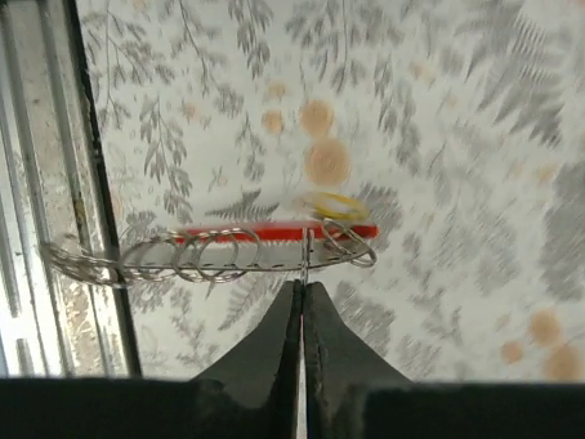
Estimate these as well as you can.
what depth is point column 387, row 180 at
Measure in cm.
It's roughly 43.9 centimetres from the lens.

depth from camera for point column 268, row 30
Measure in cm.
43.2 centimetres, roughly.

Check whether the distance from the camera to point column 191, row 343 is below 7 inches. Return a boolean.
false

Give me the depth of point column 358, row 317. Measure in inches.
It's about 17.0 inches away.

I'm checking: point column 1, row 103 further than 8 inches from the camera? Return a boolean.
true

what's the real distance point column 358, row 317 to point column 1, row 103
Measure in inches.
About 13.3 inches apart.

